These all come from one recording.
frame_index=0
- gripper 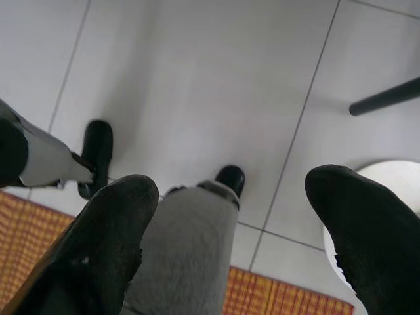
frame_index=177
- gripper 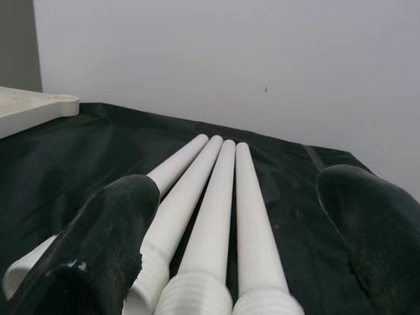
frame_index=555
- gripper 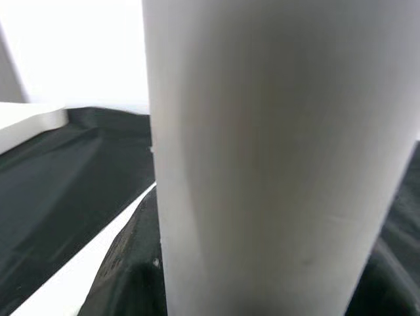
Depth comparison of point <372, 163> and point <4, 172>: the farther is point <4, 172>.
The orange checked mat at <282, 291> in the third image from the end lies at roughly 59.8 cm from the camera.
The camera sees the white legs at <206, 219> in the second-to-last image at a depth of 24.3 cm.
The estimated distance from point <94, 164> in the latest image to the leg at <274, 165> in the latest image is 32.6 cm.
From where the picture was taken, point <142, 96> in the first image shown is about 61.6 cm away.
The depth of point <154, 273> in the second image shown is 16.9 cm.
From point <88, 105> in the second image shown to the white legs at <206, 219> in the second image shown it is 53.0 cm.
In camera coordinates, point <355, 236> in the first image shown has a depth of 7.3 cm.
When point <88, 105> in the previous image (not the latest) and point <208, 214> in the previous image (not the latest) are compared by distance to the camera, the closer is point <208, 214> in the previous image (not the latest).
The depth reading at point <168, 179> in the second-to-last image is 34.2 cm.
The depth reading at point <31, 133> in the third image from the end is 33.8 cm.
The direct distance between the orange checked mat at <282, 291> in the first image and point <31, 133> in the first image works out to 57.9 cm.
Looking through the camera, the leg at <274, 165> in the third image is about 4.8 cm away.
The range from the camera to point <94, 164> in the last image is 33.2 cm.
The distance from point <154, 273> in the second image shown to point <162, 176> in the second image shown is 17.9 cm.
